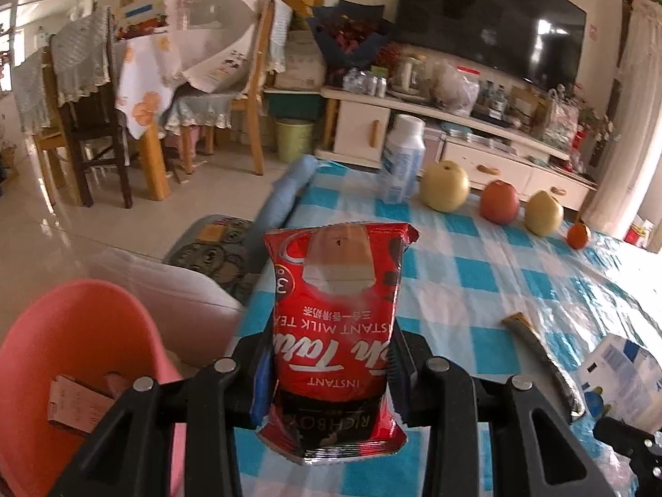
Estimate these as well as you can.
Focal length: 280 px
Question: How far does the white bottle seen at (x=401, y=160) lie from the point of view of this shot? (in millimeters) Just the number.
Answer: 384

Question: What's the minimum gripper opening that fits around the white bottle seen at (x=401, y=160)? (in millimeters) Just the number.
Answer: 60

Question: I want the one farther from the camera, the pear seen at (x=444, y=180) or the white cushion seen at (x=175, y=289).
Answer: pear

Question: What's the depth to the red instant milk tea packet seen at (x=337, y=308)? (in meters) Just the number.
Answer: 0.09

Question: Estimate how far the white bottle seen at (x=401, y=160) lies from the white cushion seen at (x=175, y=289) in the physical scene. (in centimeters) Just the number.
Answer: 33

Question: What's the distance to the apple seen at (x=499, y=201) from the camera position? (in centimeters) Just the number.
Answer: 40

